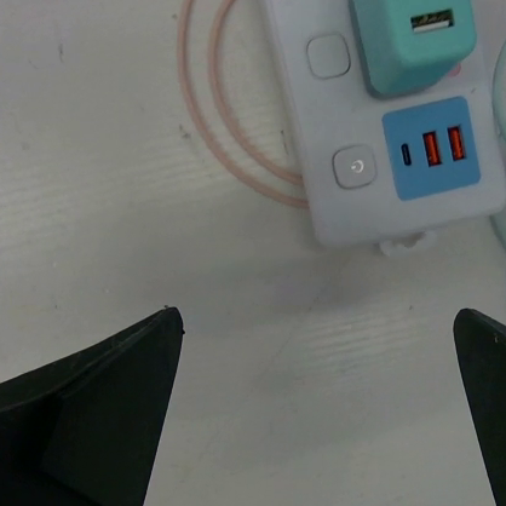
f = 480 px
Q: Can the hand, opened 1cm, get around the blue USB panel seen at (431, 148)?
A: no
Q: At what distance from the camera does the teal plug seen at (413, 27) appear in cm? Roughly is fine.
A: 14cm
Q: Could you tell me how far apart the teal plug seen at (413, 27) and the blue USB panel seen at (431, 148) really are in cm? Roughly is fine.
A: 6cm
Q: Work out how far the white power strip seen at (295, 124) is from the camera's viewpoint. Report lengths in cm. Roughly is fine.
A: 19cm
